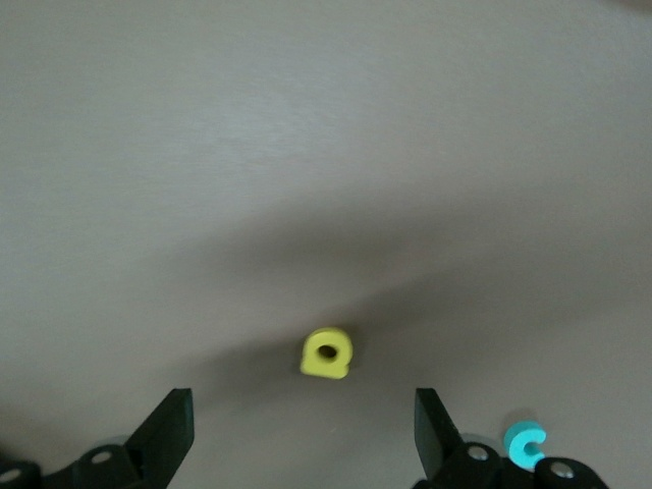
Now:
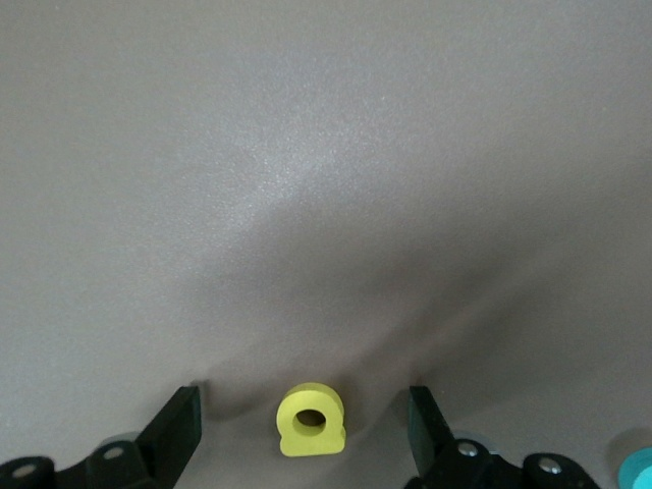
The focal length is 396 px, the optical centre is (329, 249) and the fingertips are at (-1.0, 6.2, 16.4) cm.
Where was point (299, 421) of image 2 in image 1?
[319, 351]
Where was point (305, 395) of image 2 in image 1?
[328, 335]
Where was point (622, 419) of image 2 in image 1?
[518, 400]
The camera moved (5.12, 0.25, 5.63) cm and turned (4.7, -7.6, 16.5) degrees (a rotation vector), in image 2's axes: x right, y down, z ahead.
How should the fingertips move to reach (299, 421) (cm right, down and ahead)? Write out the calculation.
In image 1: (319, 351)
Lens distortion: small
Corrected for the turn = (319, 351) rotated by (-4.7, 7.6, -16.5) degrees = (407, 378)
Disparity in x = 407 - 299 = 108 px
Pixels from centre = 407 - 329 = 78 px
Depth = (focal length * move right - pixels from centre * move ahead) / disparity = (396 * 5.12 - 78 * 5.63) / 108 = (2027.52 - 439.14) / 108 = 1588.38 / 108 = 14.7 cm
Right of the camera = (x - centre x) * depth / focal length = (299 - 329) * 14.7 / 396 = -1.1 cm
Down from the camera = (y - centre y) * depth / focal length = (421 - 249) * 14.7 / 396 = 6.4 cm
From the fingertips = (right, down, depth) - fingertips = (-1.1, 6.4, 14.7) - (-1.0, 6.2, 16.4) = (-0.1, 0.2, -1.7) cm
Between the fingers? yes
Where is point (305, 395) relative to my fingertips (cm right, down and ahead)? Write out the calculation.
In image 1: (328, 335)
Lens distortion: small
Corrected for the turn = (328, 335) rotated by (-4.7, 7.6, -16.5) degrees = (411, 360)
Disparity in x = 411 - 305 = 106 px
Pixels from centre = 411 - 329 = 82 px
Depth = (focal length * move right - pixels from centre * move ahead) / disparity = (396 * 5.12 - 82 * 5.63) / 106 = (2027.52 - 461.66) / 106 = 1565.86 / 106 = 14.8 cm
Right of the camera = (x - centre x) * depth / focal length = (305 - 329) * 14.8 / 396 = -0.9 cm
Down from the camera = (y - centre y) * depth / focal length = (395 - 249) * 14.8 / 396 = 5.5 cm
From the fingertips = (right, down, depth) - fingertips = (-0.9, 5.5, 14.8) - (-1.0, 6.2, 16.4) = (0.1, -0.7, -1.6) cm
Between the fingers? yes
